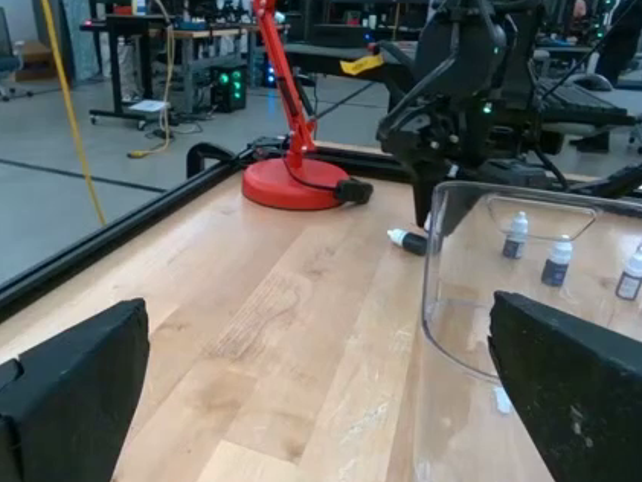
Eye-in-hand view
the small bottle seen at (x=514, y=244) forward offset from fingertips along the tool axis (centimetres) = 34.4
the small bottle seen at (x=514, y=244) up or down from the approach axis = down
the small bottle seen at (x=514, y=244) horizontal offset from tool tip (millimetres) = right by 226
